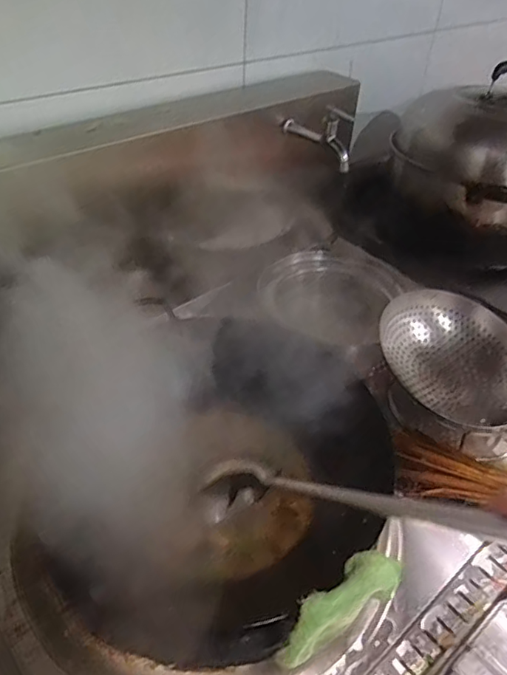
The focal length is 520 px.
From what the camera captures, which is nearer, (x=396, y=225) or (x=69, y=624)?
(x=69, y=624)

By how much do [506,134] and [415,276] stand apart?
1.320ft

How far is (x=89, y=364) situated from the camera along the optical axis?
661mm

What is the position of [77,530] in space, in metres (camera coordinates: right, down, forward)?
(-0.210, 0.230, 0.624)

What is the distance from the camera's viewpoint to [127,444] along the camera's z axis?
0.664m

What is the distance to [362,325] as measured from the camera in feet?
3.635

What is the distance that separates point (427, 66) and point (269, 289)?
76.4cm

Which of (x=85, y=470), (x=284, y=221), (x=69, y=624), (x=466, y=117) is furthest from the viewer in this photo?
(x=284, y=221)

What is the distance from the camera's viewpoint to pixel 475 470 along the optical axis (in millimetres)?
764

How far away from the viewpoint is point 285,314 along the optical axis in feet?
3.503

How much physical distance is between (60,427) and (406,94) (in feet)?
4.115

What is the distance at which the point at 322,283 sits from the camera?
1.124 metres

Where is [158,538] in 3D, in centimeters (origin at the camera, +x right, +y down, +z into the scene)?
(-11.7, 24.9, 64.8)

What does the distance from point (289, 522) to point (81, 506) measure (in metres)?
0.256

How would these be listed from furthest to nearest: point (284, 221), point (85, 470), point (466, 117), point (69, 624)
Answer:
point (284, 221)
point (466, 117)
point (85, 470)
point (69, 624)

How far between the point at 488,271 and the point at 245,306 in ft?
1.926

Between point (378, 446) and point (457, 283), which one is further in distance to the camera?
point (457, 283)

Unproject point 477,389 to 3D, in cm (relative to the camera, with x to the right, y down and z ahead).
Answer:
(40.1, 9.4, 94.1)

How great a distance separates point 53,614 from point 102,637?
0.227 feet

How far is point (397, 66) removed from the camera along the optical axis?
4.411 feet

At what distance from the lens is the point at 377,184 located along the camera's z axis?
1.243 metres

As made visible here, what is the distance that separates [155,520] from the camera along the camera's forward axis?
2.139ft
